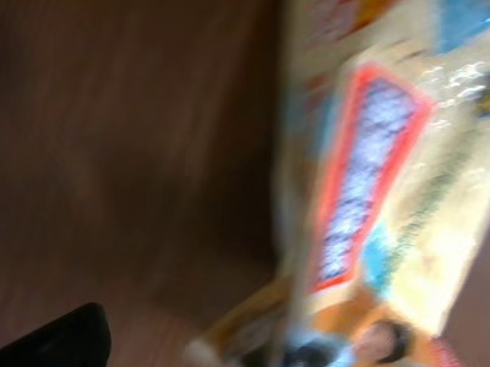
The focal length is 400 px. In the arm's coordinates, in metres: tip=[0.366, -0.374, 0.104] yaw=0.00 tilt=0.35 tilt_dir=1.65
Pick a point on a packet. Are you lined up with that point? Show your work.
Packet: pixel (339, 317)
Where the gripper would land: (303, 260)
Gap right in the image ≈ 0.015 m
Gap up in the image ≈ -0.026 m
Image right, in the arm's axes = (cos(yaw), sin(yaw)) = (cos(0.00), sin(0.00)) = (1.000, 0.000)
Image up, in the arm's axes = (-sin(yaw), cos(yaw)) = (0.000, 1.000)
Move = gap right × image right + gap up × image up = 0.015 × (1.000, 0.000) + (-0.026) × (0.000, 1.000) = (0.015, -0.026) m
Target = tip + move = (0.366, -0.374) + (0.015, -0.026) = (0.381, -0.400) m
Distance to move = √(0.015² + (-0.026)²) = 0.030 m
Lined up (within 0.02 m)? 0.030 ≥ 0.02, so no
